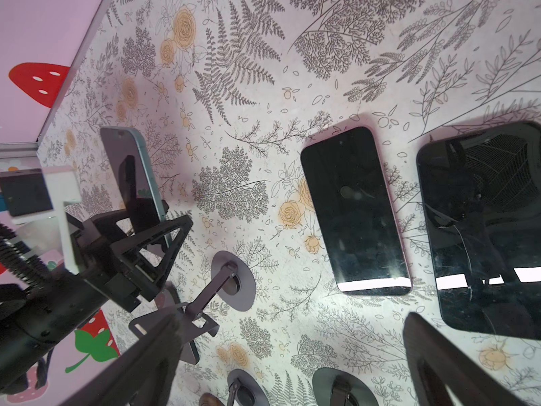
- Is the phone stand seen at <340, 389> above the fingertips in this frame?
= no
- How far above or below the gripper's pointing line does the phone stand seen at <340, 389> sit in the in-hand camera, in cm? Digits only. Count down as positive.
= 21.4
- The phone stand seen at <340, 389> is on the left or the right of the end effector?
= right
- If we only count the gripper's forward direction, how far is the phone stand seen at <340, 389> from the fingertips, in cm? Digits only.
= 8.1
